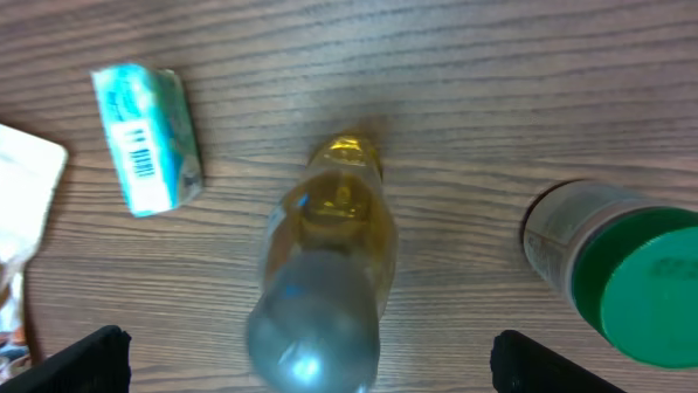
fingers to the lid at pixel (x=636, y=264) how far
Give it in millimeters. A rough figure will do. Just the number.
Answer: 140
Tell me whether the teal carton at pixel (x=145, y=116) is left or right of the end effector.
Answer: left
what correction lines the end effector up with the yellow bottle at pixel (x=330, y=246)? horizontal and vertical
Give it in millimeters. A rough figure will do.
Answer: right: 3, up: 21
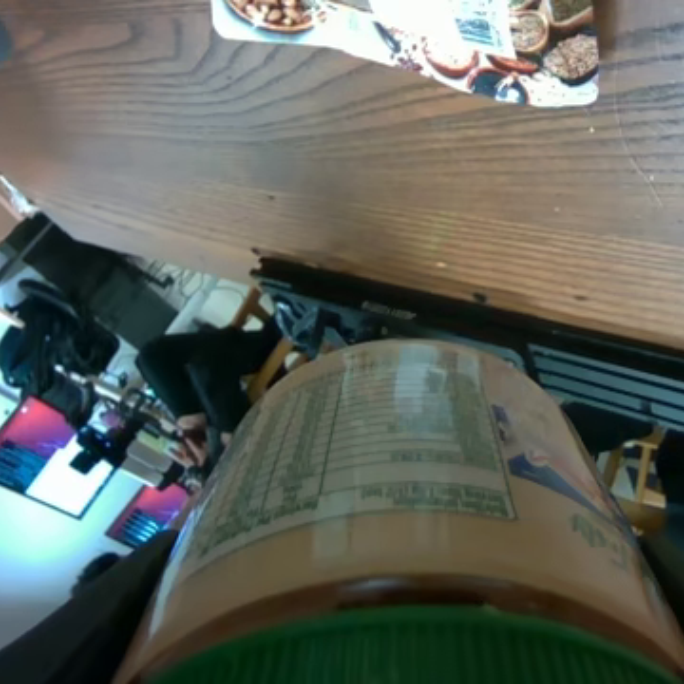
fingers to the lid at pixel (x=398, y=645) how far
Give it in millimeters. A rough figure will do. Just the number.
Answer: 41
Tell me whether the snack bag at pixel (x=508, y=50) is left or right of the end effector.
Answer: right
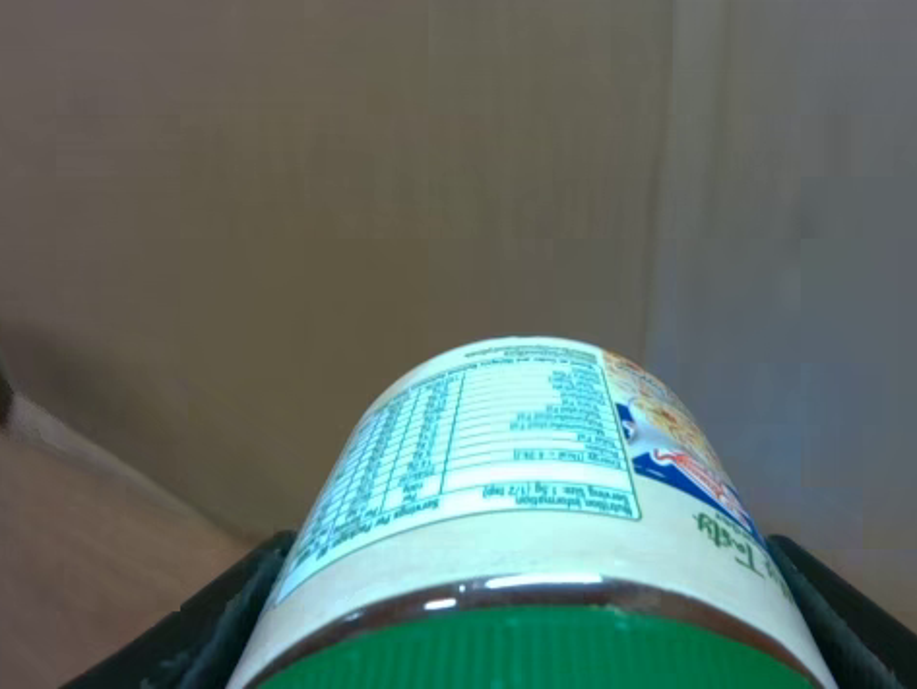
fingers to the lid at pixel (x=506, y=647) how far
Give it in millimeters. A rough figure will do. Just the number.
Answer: 42
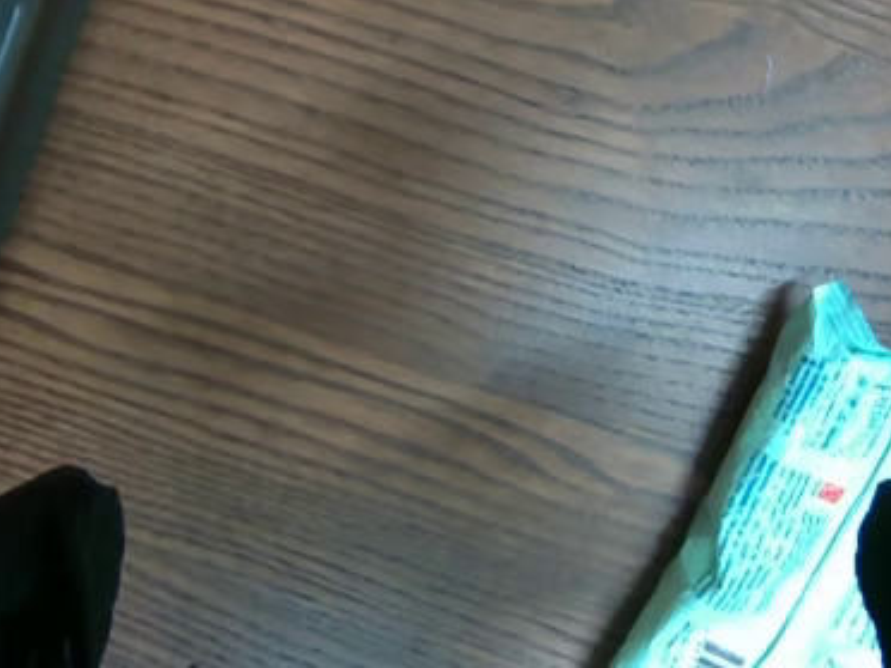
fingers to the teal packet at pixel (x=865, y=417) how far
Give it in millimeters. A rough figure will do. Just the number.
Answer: 127
